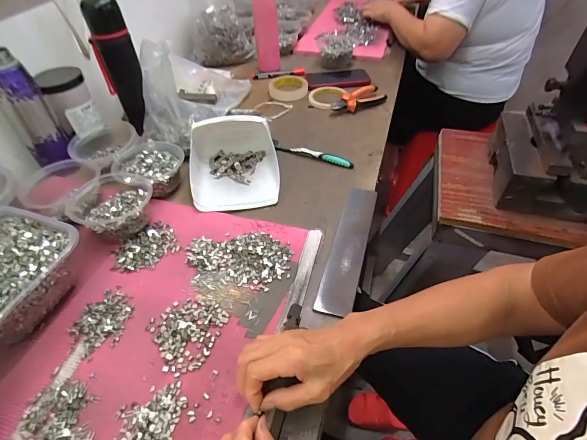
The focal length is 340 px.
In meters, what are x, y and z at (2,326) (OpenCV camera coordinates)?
(-0.322, 0.118, 0.375)

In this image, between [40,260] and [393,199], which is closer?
[40,260]

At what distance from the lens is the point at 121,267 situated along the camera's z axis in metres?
0.48

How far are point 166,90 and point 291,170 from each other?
0.28 m

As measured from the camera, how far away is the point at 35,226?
455mm

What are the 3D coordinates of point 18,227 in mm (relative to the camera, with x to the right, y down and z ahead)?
(-361, 9, 443)

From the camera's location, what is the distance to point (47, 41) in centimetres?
60.8

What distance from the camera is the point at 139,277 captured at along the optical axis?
1.553 ft

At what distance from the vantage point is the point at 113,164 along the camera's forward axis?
59.7 cm

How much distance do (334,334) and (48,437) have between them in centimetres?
30.4

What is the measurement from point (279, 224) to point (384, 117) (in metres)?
0.41

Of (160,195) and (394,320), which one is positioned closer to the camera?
(394,320)

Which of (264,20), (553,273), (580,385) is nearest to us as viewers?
(580,385)

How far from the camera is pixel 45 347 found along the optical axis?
0.41 meters

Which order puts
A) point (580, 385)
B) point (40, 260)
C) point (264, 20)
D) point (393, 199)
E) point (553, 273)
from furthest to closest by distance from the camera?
1. point (393, 199)
2. point (264, 20)
3. point (40, 260)
4. point (553, 273)
5. point (580, 385)

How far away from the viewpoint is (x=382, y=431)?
93.9cm

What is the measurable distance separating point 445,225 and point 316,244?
26.3 cm

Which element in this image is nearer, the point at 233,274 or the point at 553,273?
the point at 553,273

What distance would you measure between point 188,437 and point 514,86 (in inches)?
48.89

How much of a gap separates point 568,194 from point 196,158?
63.8cm

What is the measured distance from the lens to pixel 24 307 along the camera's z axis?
1.275ft

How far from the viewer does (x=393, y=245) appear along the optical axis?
3.709 feet

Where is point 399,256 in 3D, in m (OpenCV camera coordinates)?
(0.364, 0.124, 1.168)
